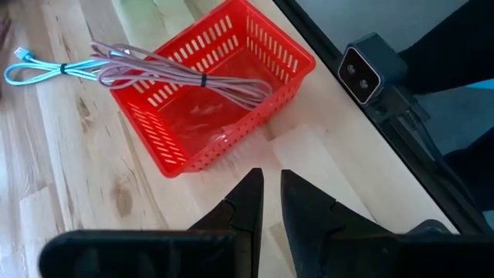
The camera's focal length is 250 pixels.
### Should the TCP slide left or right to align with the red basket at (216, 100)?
Left

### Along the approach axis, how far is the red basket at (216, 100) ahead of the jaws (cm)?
17.7 cm

